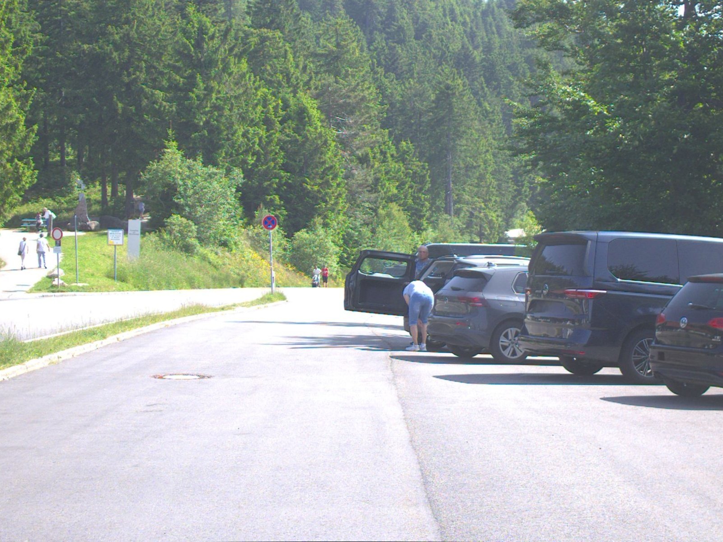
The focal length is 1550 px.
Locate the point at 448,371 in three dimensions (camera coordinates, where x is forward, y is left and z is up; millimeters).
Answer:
(20652, -1157, -1322)

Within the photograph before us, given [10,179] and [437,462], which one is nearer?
[437,462]

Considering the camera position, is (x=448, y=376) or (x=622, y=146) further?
(x=622, y=146)

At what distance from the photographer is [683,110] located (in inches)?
1163

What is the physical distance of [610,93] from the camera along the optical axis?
104 feet

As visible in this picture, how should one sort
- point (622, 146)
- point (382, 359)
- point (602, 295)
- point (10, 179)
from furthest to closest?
point (10, 179), point (622, 146), point (382, 359), point (602, 295)

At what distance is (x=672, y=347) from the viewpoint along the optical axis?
16.7m

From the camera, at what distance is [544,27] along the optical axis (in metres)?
39.8

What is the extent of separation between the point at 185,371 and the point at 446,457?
891 centimetres

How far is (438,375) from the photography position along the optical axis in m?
20.0

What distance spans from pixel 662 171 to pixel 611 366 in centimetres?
1060

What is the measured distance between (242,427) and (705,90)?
1759 centimetres

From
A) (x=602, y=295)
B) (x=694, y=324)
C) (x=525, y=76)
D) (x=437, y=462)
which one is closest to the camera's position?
(x=437, y=462)

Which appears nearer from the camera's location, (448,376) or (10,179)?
(448,376)

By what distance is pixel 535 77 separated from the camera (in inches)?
1603

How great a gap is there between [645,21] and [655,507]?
22.8m

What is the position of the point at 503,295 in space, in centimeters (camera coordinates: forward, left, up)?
(2241, -205, -35)

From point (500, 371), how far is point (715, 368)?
5008mm

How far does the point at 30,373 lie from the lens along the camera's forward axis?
19.1 metres

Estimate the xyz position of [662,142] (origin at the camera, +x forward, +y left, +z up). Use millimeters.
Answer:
(29930, -5795, 2474)

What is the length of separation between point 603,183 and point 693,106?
12.1 feet

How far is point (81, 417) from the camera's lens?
1421 centimetres

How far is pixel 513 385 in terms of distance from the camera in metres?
18.4
